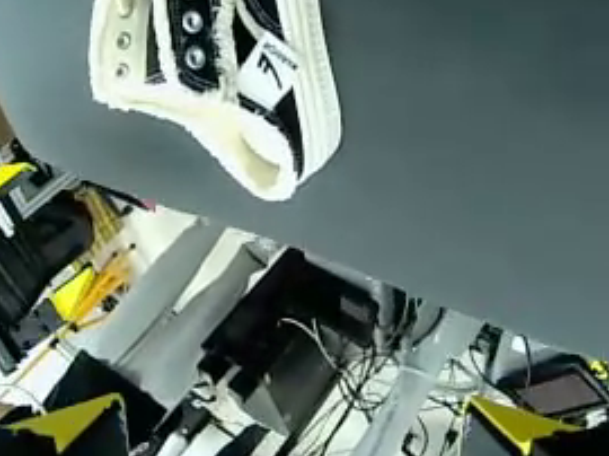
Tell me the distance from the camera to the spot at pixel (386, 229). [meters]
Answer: It's roughly 0.342 m from the lens.
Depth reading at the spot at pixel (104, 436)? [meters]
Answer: 0.092 m from the camera.
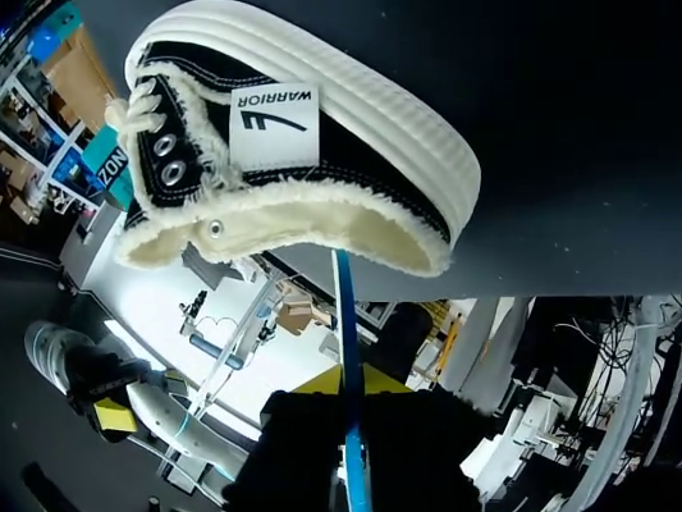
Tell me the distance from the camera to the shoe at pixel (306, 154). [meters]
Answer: It's roughly 0.093 m from the lens.
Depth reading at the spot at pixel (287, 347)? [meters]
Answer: 3.138 m from the camera.
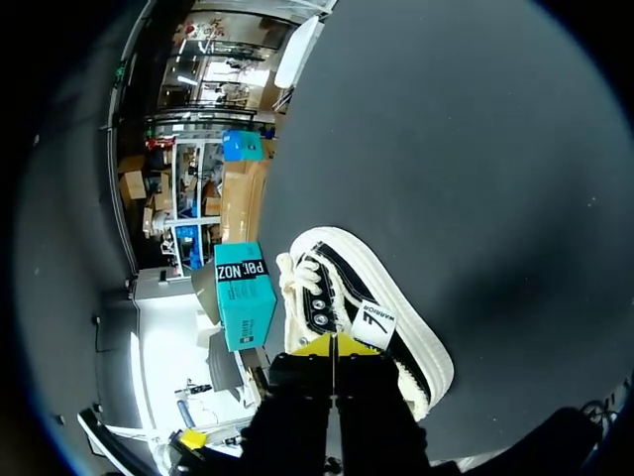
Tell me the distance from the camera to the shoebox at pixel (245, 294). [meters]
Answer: It's roughly 0.494 m from the lens.
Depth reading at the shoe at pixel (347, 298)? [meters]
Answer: 0.188 m from the camera.
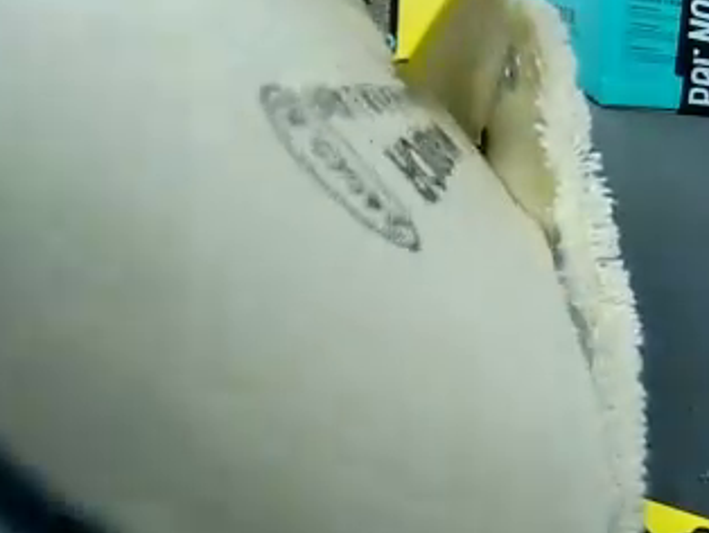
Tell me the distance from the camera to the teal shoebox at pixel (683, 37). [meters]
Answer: It's roughly 0.325 m from the lens.
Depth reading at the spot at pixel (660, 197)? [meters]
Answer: 0.226 m from the camera.
